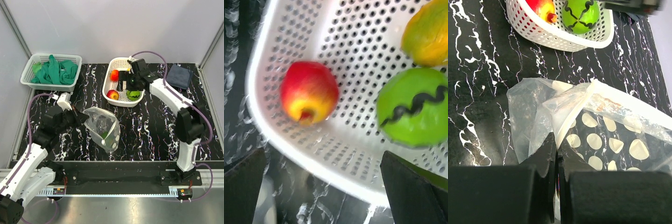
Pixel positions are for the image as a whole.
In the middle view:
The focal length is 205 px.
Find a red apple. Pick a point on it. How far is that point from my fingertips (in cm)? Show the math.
Where the fingertips would meet: pixel (320, 154), depth ≈ 14.9 cm
Red apple: pixel (309, 92), depth ≈ 22.0 cm
Forward = object depth - fingertip depth = 22.0 - 14.9 = 7.1 cm
Right of the fingertips ≈ -1.3 cm
Down from the fingertips ≈ -5.7 cm
Total distance = √(forward² + right² + down²) = √(7.1² + (-1.3)² + (-5.7)²) = 9.2 cm
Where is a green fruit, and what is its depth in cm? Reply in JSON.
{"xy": [418, 107], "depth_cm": 17.8}
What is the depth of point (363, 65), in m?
0.267
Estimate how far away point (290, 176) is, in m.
0.332
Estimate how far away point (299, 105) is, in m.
0.227
